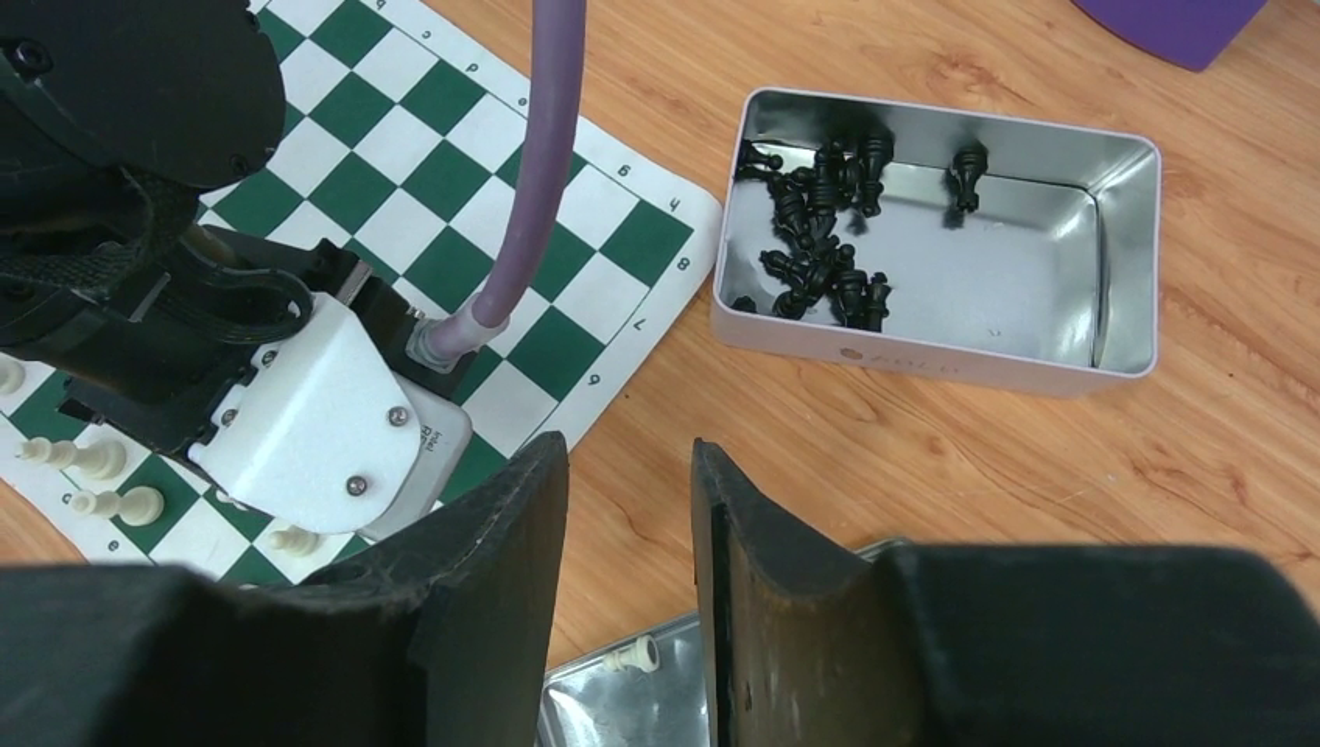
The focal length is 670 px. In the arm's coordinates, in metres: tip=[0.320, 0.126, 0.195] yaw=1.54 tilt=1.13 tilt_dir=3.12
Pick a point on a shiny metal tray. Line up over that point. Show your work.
Shiny metal tray: pixel (607, 708)
Where the gripper would land: (650, 501)
Offset right in the image ≈ -0.019 m
Offset up in the image ≈ -0.093 m
Image right, in the arm's axes = (cos(yaw), sin(yaw)) = (cos(1.54), sin(1.54)) = (0.031, 1.000)
Image up, in the arm's axes = (-sin(yaw), cos(yaw)) = (-1.000, 0.031)
Move = offset right × image right + offset up × image up = -0.019 × (0.031, 1.000) + (-0.093) × (-1.000, 0.031) = (0.092, -0.022) m
New position = tip + move = (0.320, 0.126) + (0.092, -0.022) = (0.412, 0.104) m
Distance to move = √(0.092² + (-0.022)²) = 0.095 m
Lined up to begin with (within 0.02 m)? 0.095 ≥ 0.02, so no
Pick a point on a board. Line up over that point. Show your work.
Board: pixel (386, 179)
Where the gripper would land: (650, 501)
Offset right in the image ≈ -0.145 m
Offset up in the image ≈ 0.174 m
Image right, in the arm's axes = (cos(yaw), sin(yaw)) = (cos(1.54), sin(1.54)) = (0.031, 1.000)
Image up, in the arm's axes = (-sin(yaw), cos(yaw)) = (-1.000, 0.031)
Move = offset right × image right + offset up × image up = -0.145 × (0.031, 1.000) + 0.174 × (-1.000, 0.031) = (-0.178, -0.140) m
New position = tip + move = (0.320, 0.126) + (-0.178, -0.140) = (0.142, -0.014) m
Distance to move = √((-0.178)² + (-0.140)²) = 0.226 m
Lined up to begin with (within 0.02 m)? 0.226 ≥ 0.02, so no
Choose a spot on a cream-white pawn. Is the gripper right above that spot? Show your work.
Cream-white pawn: pixel (139, 506)
Where the gripper would land: (650, 501)
Offset right in the image ≈ -0.252 m
Offset up in the image ≈ -0.004 m
Image right, in the arm's axes = (cos(yaw), sin(yaw)) = (cos(1.54), sin(1.54)) = (0.031, 1.000)
Image up, in the arm's axes = (-sin(yaw), cos(yaw)) = (-1.000, 0.031)
Move = offset right × image right + offset up × image up = -0.252 × (0.031, 1.000) + (-0.004) × (-1.000, 0.031) = (-0.004, -0.252) m
New position = tip + move = (0.320, 0.126) + (-0.004, -0.252) = (0.316, -0.126) m
Distance to move = √((-0.004)² + (-0.252)²) = 0.252 m
Lined up (within 0.02 m)? 0.252 ≥ 0.02, so no
